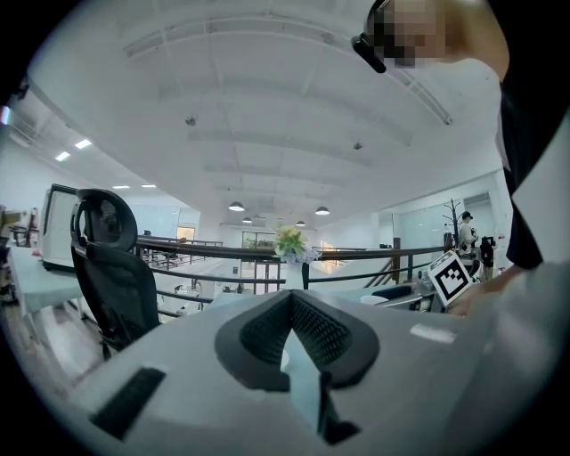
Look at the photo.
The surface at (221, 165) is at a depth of 161.0 in.
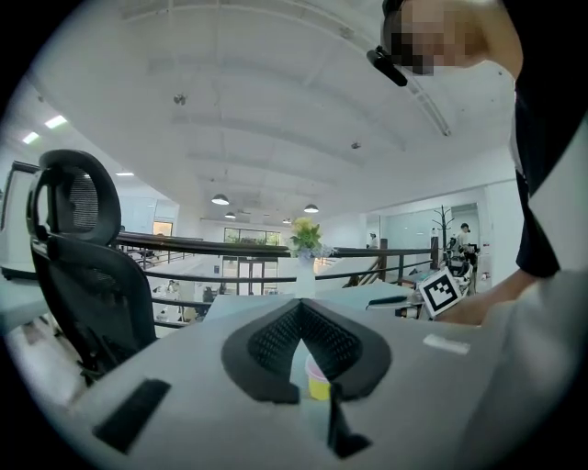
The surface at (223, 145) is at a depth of 127.9 in.
